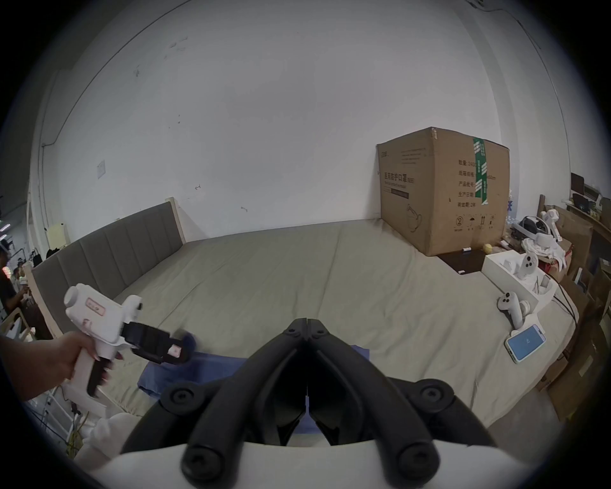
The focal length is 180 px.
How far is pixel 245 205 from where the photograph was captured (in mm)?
1185

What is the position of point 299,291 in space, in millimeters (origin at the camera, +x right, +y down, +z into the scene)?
(-16, 141, 536)

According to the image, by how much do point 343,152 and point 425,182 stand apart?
620mm

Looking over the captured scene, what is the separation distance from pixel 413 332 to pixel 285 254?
0.595m

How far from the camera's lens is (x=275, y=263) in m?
0.734

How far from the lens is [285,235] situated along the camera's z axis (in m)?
1.050

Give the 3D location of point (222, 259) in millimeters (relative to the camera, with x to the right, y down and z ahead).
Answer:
(-406, 72, 833)

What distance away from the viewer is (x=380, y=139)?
0.988 m

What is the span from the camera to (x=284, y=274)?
641 mm

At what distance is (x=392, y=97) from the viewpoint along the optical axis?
0.852 metres

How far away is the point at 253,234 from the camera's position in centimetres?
115.1

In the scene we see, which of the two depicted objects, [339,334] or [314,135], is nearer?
[339,334]

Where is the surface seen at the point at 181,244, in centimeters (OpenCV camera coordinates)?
(-97.5, 0.0, 121.7)

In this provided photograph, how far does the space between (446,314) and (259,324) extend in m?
0.477

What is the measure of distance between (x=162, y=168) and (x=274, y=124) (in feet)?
3.127

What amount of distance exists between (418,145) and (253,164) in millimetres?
955

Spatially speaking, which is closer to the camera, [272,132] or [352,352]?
[352,352]

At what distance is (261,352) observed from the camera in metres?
0.072

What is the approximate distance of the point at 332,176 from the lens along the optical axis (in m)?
1.103

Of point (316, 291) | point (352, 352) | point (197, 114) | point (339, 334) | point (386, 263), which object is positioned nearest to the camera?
point (352, 352)

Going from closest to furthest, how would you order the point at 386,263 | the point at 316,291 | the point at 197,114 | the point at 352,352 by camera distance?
the point at 352,352 < the point at 316,291 < the point at 386,263 < the point at 197,114

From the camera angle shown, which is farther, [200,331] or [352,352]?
[200,331]

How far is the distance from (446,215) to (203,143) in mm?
1464
